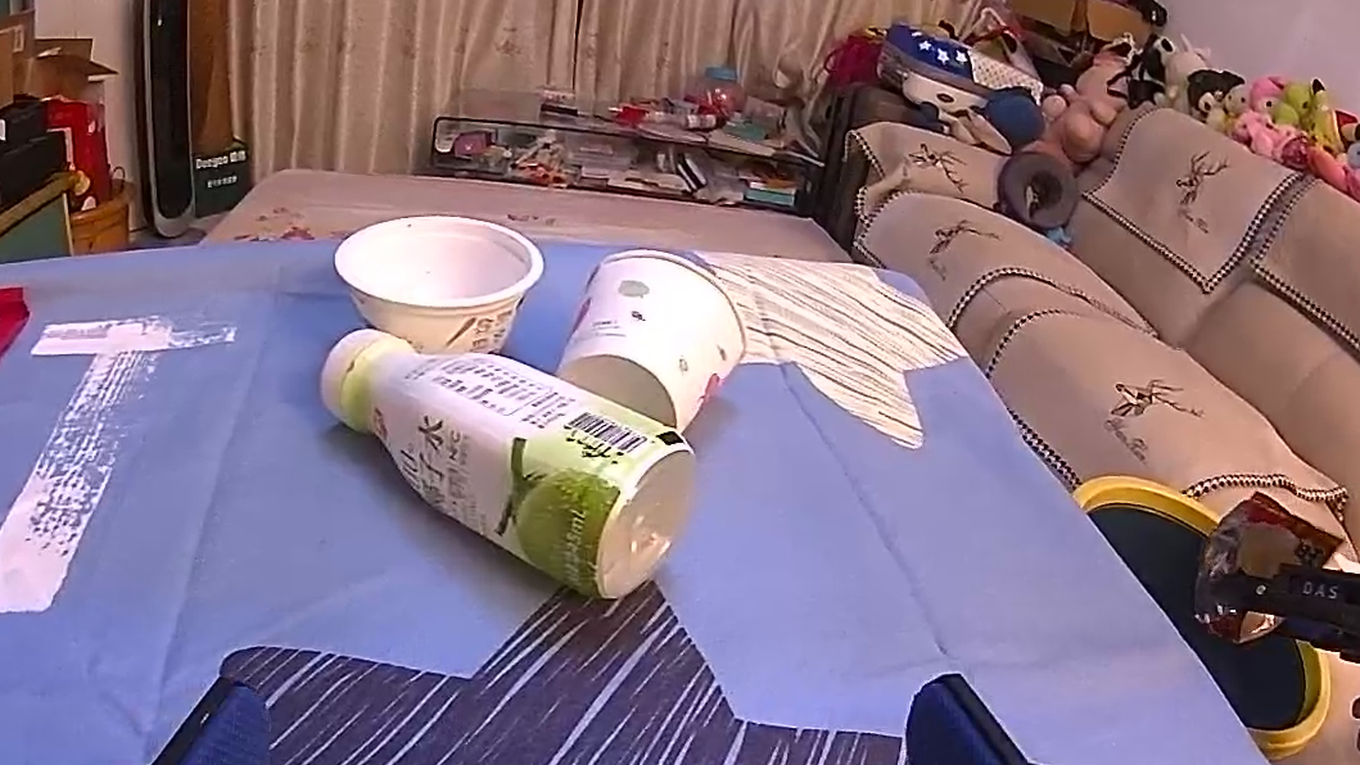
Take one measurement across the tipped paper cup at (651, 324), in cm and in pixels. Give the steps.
Real span ≈ 7.2 cm
Endpoints: (585, 294), (738, 364)
Apparent span = √((738 - 585)² + (364 - 294)²) = 168 px
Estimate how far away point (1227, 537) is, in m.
0.33
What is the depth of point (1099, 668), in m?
0.26
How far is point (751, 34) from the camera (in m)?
2.47
